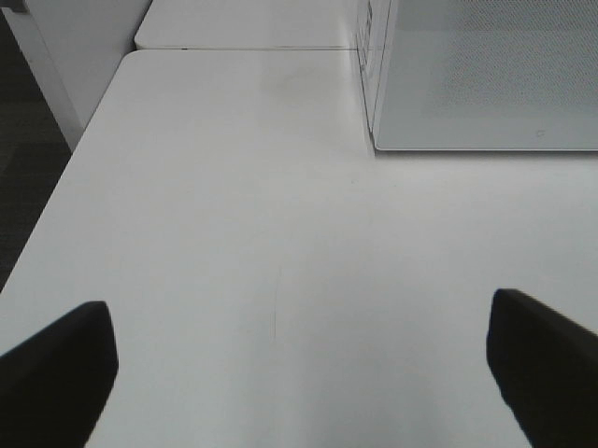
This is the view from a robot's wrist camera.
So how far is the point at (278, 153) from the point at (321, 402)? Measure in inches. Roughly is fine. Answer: 12 in.
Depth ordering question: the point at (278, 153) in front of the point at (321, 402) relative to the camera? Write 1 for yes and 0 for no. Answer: 0
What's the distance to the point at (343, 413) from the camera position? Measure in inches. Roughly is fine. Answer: 14 in.
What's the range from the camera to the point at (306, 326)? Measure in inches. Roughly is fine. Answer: 16 in.
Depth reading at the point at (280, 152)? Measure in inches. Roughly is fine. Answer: 22 in.
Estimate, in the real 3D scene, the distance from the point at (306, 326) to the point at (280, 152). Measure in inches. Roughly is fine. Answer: 9 in.
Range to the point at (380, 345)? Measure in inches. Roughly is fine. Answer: 15 in.
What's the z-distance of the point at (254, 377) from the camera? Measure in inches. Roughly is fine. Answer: 14 in.
